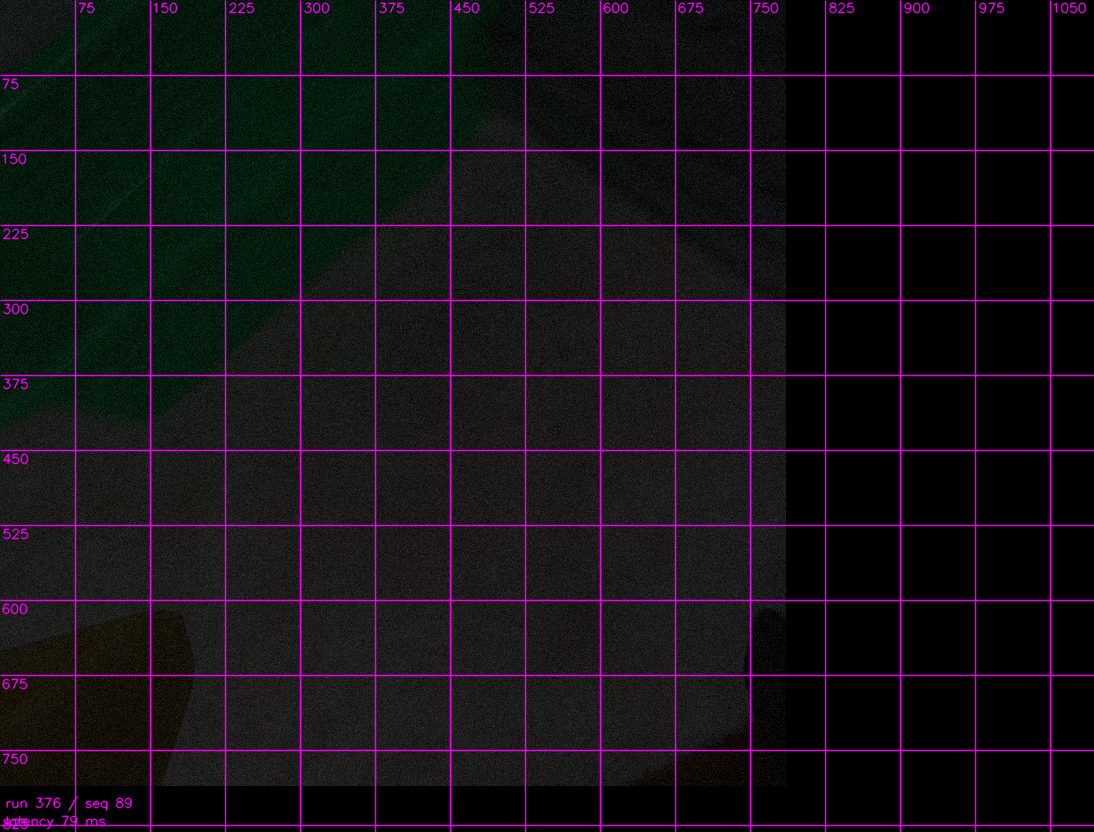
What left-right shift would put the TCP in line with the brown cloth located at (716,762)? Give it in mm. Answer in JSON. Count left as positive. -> {"left_mm": -90}
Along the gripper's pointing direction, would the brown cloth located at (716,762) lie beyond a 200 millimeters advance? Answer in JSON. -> {"estimate": false}
